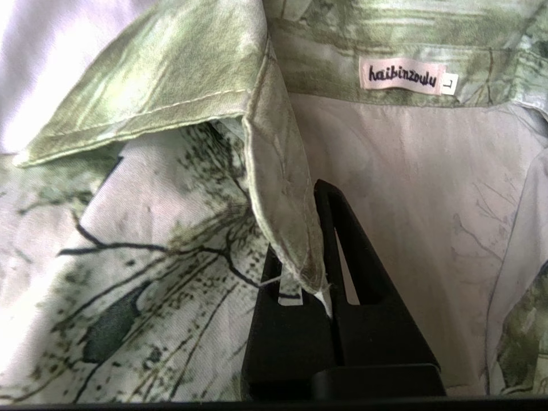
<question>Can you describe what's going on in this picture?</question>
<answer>A black gripper is pinching the edge of a garment near its collar. The cloth is whitish and green with a printed pattern of dark branches and leaves, and a label is sewn inside the neck.</answer>
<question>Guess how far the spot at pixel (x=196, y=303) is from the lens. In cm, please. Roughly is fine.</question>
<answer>~12 cm</answer>
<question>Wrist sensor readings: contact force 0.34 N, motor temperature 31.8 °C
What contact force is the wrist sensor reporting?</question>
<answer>The contact force is 0.34 N.</answer>
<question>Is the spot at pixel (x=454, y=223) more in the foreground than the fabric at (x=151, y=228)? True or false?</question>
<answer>False</answer>
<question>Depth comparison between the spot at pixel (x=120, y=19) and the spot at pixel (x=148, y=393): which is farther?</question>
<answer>The spot at pixel (x=120, y=19)</answer>
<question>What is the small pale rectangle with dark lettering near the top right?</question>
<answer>It is a clothing label that appears to read "haibinzoulu".</answer>
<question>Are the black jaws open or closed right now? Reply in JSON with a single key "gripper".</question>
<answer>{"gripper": "closed"}</answer>
